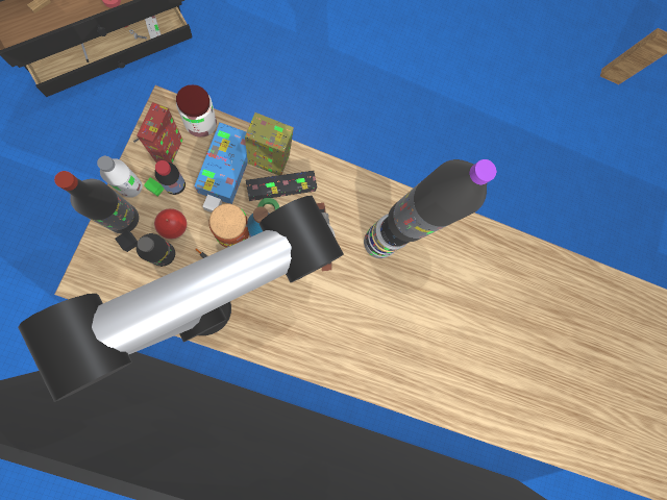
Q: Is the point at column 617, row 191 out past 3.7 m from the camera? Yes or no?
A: no
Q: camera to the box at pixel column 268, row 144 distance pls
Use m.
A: 0.93
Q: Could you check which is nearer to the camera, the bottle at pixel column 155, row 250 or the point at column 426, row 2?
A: bottle at pixel column 155, row 250
